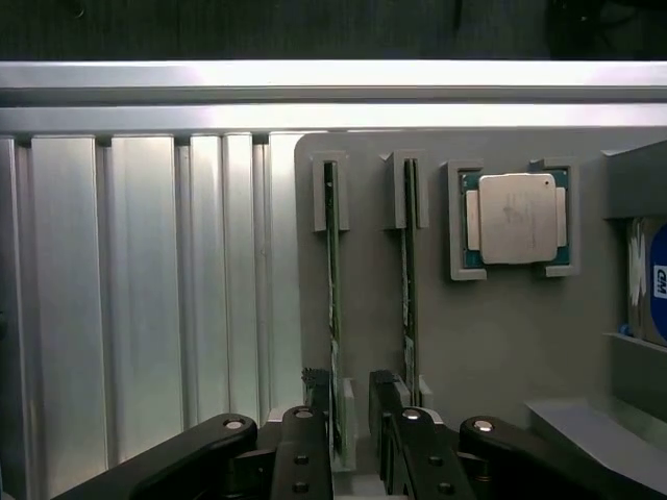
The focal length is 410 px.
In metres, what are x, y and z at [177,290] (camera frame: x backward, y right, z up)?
(-0.215, -0.081, -0.019)

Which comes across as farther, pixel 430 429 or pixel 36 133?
pixel 36 133

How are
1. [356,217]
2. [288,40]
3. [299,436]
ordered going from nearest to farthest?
[299,436] < [356,217] < [288,40]

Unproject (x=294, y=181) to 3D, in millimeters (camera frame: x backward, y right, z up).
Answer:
(-213, -20, 38)

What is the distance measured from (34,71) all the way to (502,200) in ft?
0.790

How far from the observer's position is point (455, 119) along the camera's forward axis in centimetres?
21.5

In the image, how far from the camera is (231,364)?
0.218 m

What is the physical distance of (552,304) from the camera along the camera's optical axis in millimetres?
211

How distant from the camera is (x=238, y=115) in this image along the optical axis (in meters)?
0.212

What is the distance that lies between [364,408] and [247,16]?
1.105 m

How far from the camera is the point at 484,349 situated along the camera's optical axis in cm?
21.0

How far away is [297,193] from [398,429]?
0.433 feet

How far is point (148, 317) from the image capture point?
0.706ft

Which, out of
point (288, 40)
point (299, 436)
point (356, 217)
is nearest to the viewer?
point (299, 436)

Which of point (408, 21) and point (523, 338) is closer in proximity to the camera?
point (523, 338)

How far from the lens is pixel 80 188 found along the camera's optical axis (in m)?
0.211

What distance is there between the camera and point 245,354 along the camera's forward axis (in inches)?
8.56

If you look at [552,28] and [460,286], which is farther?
[552,28]

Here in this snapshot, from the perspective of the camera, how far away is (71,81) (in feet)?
0.674

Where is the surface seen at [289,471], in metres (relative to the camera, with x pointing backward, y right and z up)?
(-0.081, -0.009, -0.043)

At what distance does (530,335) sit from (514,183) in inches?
3.12

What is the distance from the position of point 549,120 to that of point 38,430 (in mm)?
317

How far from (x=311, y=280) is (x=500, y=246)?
9.3cm
